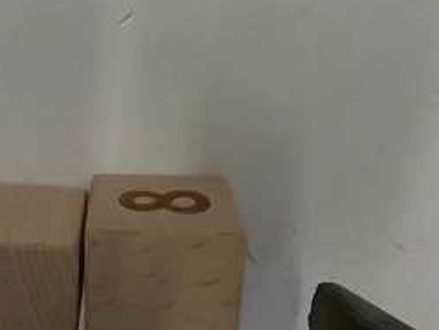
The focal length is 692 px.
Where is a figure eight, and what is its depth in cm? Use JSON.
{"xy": [167, 272], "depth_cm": 12.7}
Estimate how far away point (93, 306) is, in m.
0.130
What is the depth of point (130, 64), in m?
0.141
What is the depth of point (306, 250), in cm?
15.8
